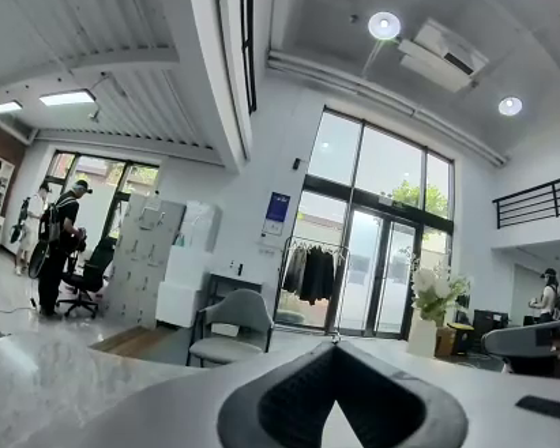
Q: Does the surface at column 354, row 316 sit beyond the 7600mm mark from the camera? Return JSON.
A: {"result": false}
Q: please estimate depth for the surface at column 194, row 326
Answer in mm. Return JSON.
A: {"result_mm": 1218}
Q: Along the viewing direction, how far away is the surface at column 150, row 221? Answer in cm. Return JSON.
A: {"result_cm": 277.5}
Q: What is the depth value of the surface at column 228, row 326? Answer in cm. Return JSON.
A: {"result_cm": 263.2}
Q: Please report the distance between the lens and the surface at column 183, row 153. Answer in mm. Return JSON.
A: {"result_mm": 3394}
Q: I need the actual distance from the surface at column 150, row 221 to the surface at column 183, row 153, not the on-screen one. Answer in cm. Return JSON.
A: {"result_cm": 128.2}
